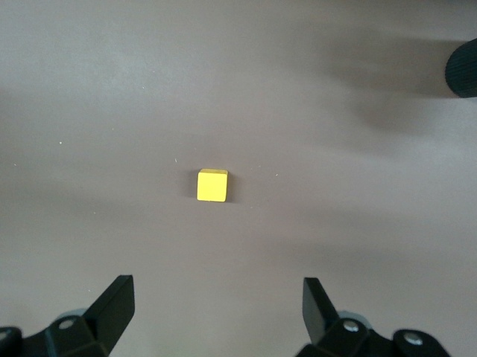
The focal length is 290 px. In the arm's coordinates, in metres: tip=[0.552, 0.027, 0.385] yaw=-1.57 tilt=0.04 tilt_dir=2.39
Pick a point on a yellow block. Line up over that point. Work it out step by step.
Yellow block: pixel (211, 180)
Going straight down, the gripper lands at: (238, 181)
Gap right in the image ≈ -0.046 m
Gap up in the image ≈ 0.010 m
Image right, in the arm's axes = (cos(yaw), sin(yaw)) = (cos(-1.57), sin(-1.57)) = (0.001, -1.000)
Image up, in the arm's axes = (-sin(yaw), cos(yaw)) = (1.000, 0.001)
Move = gap right * image right + gap up * image up = -0.046 * (0.001, -1.000) + 0.010 * (1.000, 0.001) = (0.010, 0.046) m
Target = tip + move = (0.552, 0.027) + (0.010, 0.046) = (0.562, 0.073) m
Length of the move = sqrt(0.010^2 + 0.046^2) = 0.047 m
Lined up before the move (within 0.02 m)? 0.047 >= 0.02, so no
